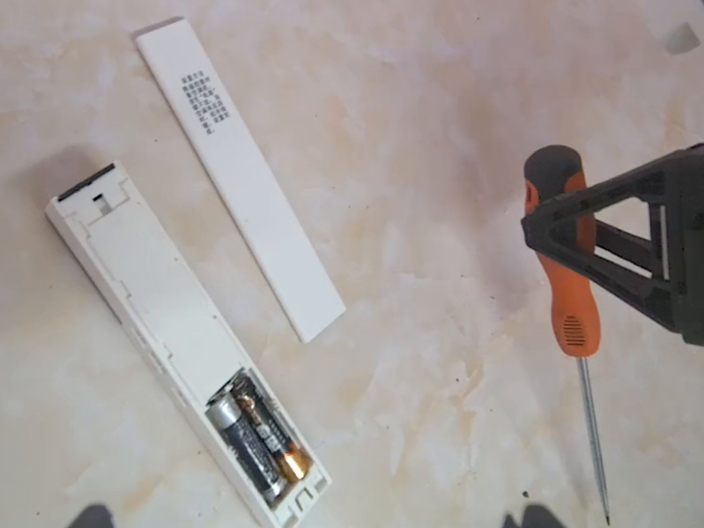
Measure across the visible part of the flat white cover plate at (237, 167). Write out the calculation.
Actual size ≈ 15.3 cm
Edge pixels: (157, 24), (325, 327)
Size in the image = √((325 - 157)² + (327 - 24)²) = 346 px
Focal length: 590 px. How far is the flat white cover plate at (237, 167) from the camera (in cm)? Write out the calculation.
Distance from the camera = focal length × actual size / size in the image = 590 × 15.3 / 346 = 26.1 cm
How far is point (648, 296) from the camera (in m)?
0.240
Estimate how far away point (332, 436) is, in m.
0.272
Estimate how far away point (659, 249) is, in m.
0.237
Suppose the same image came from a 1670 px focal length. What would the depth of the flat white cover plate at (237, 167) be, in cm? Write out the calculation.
Distance from the camera = focal length × actual size / size in the image = 1670 × 15.3 / 346 = 73.8 cm
